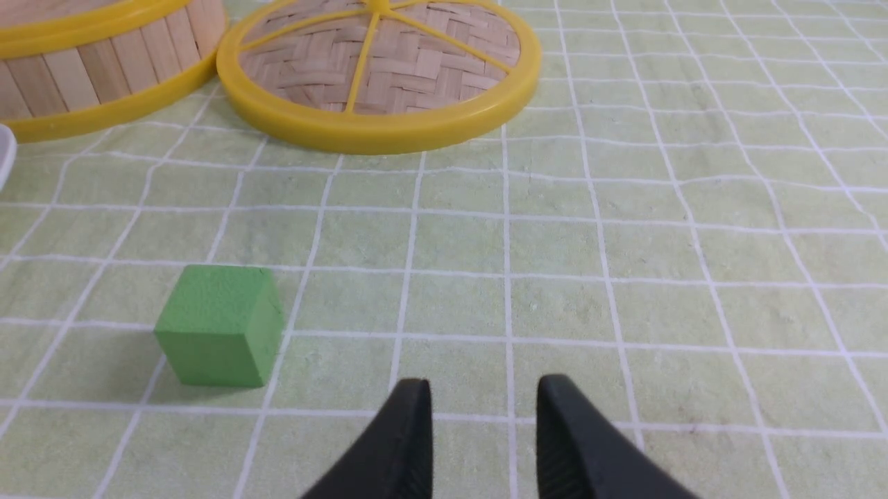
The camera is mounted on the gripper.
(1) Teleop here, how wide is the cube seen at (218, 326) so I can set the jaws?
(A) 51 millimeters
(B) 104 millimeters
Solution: A
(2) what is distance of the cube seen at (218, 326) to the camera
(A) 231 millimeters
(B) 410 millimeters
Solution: A
